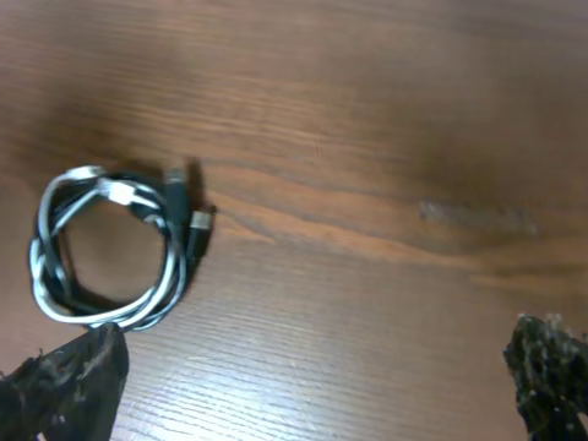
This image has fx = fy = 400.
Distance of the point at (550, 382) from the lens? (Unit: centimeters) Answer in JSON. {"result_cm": 7.9}
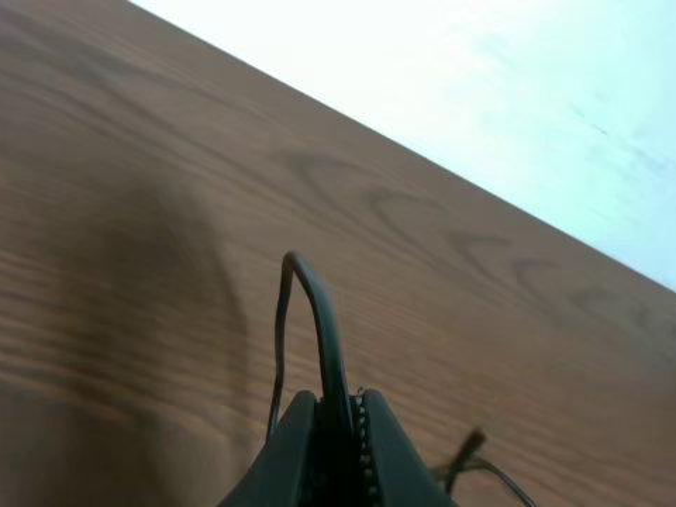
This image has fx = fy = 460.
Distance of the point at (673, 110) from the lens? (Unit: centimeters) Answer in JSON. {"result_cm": 46.0}
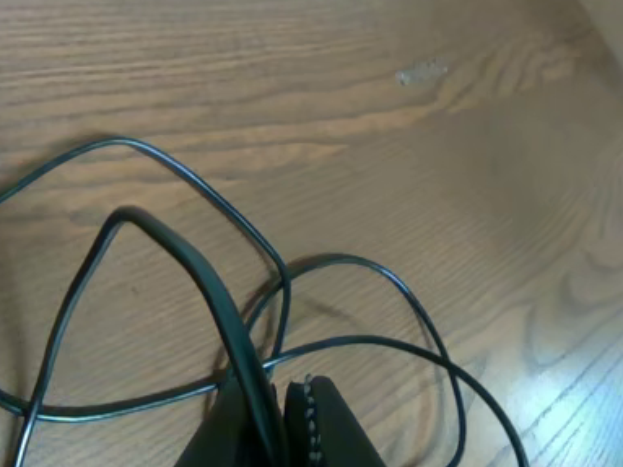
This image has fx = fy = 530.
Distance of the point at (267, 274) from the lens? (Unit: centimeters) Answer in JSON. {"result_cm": 31.1}
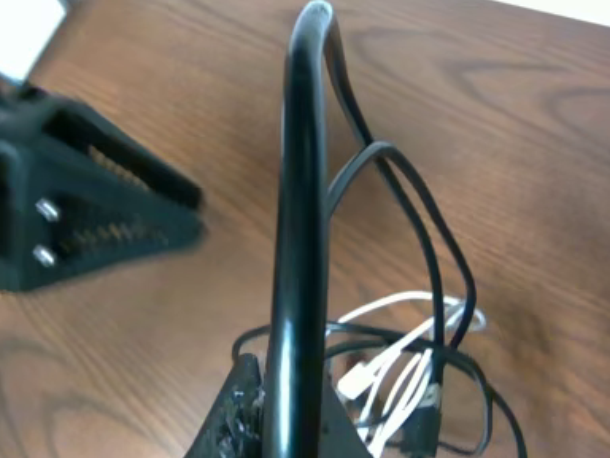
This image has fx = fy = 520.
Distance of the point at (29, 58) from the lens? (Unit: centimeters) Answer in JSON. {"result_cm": 17.6}
